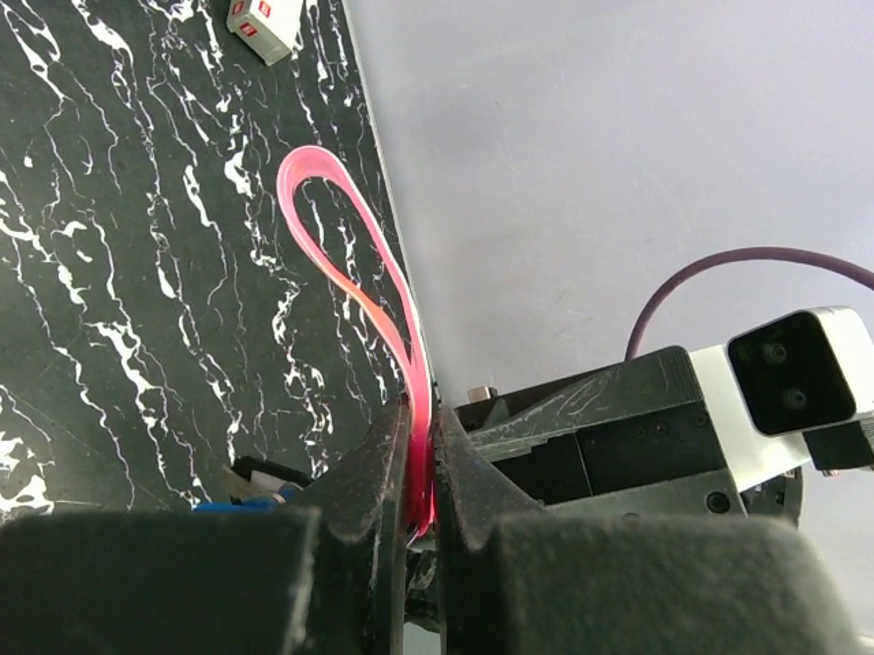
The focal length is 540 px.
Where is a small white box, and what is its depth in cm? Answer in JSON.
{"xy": [265, 23], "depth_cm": 48.5}
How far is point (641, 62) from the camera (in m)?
0.562
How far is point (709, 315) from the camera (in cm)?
61.6
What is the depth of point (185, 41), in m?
0.454
